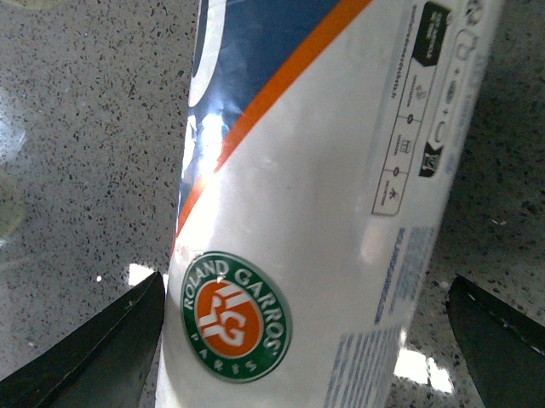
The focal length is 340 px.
What's the depth of the can @ (332, 170) in this frame in centimeters? Just the number.

6.9

What's the depth of the round red-green emblem @ (234, 317) in this frame in centimeters? Just the number.

7.7

What's the depth of point (315, 157) in this frame in centimeters? Just the number.

6.9

What's the depth of point (203, 267) in this frame in centimeters? Just the number.

7.9

What's the depth of point (198, 250) in this frame in centimeters? Just the number.

8.0

What's the depth of point (484, 189) in this frame in centimeters? Just the number.

11.8

